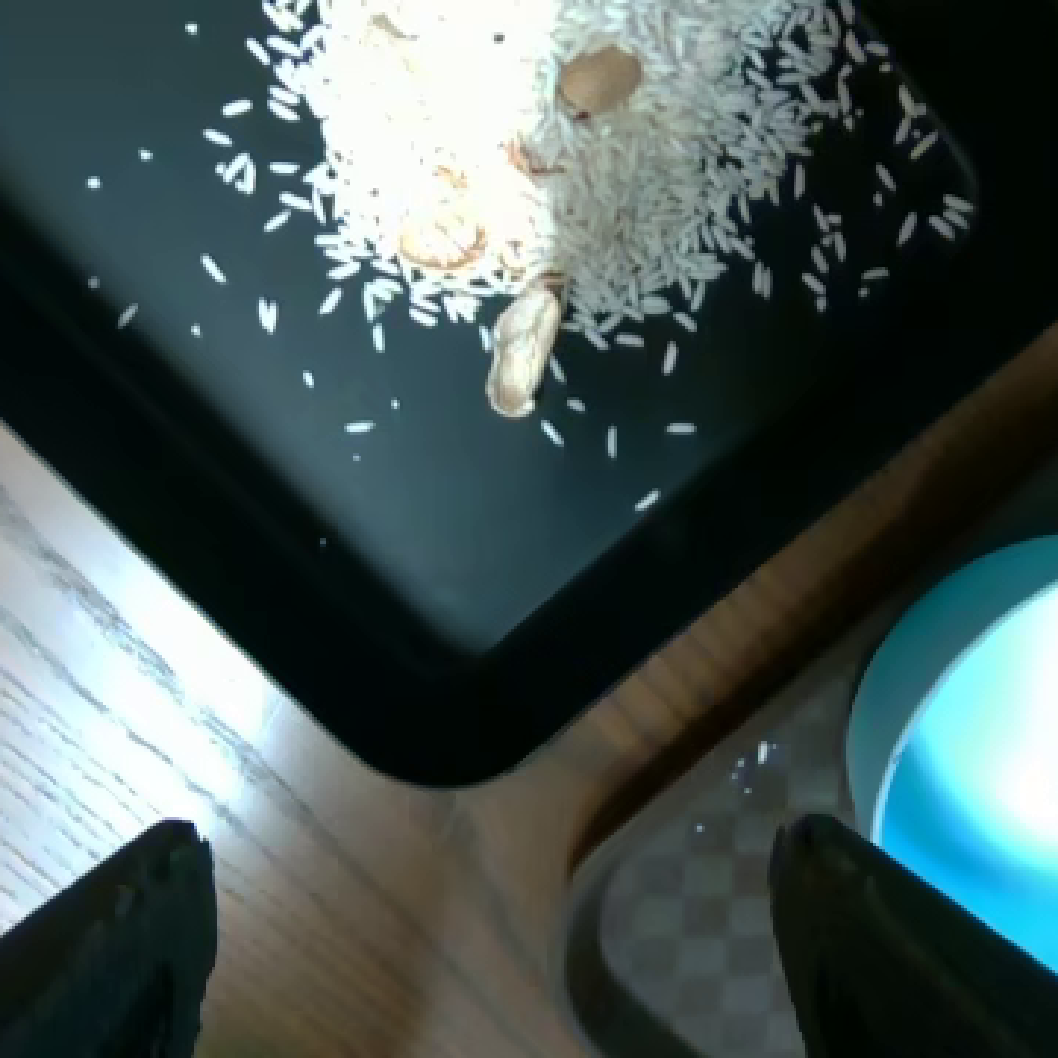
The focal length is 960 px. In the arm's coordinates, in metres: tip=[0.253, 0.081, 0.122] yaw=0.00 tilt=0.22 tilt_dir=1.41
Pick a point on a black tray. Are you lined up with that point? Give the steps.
Black tray: pixel (442, 583)
Where the gripper would land: (463, 540)
Offset right in the image ~ -0.005 m
Offset up in the image ~ -0.010 m
Image right, in the arm's axes = (cos(yaw), sin(yaw)) = (cos(0.00), sin(0.00)) = (1.000, 0.000)
Image up, in the arm's axes = (-sin(yaw), cos(yaw)) = (0.000, 1.000)
Move = offset right * image right + offset up * image up = -0.005 * (1.000, 0.000) + (-0.010) * (0.000, 1.000) = (-0.005, -0.010) m
New position = tip + move = (0.253, 0.081) + (-0.005, -0.010) = (0.248, 0.071) m
Length of the move = sqrt((-0.005)**2 + (-0.010)**2) = 0.011 m
Lined up (within 0.02 m)? 0.011 < 0.02, so yes
